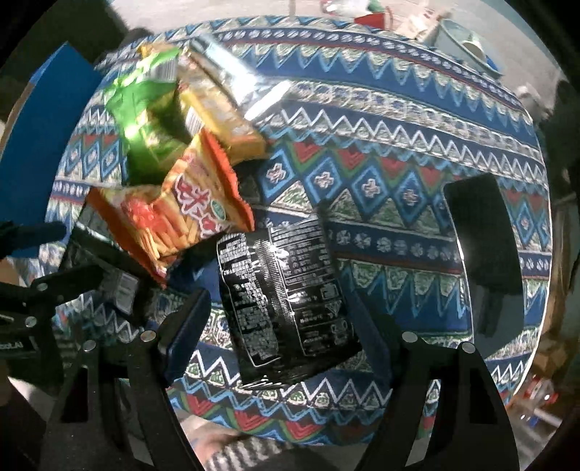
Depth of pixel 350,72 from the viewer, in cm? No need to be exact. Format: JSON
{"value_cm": 16}
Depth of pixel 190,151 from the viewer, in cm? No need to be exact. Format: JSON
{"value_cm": 11}
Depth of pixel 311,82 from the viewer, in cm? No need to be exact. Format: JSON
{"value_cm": 17}
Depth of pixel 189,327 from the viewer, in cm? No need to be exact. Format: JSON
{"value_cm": 8}
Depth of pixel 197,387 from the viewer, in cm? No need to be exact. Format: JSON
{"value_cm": 12}
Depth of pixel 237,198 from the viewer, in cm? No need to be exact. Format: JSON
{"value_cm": 13}
